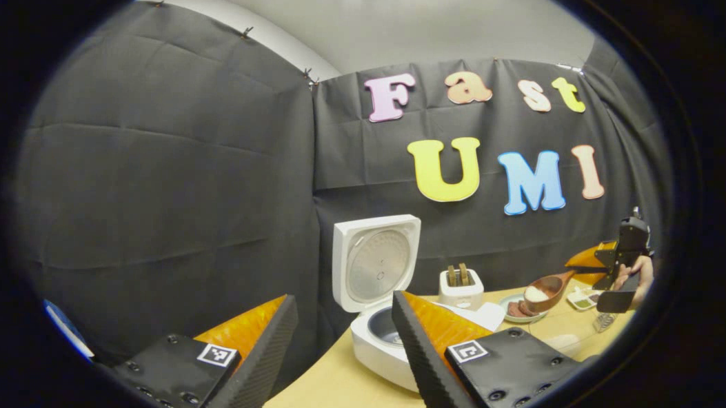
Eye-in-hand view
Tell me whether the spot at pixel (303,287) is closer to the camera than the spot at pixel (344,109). yes
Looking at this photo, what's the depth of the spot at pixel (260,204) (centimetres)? approximately 87.7 cm
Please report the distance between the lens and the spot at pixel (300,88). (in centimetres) approximately 122.8 cm
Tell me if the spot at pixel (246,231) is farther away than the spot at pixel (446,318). yes
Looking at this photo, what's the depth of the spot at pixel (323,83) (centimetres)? approximately 133.9 cm
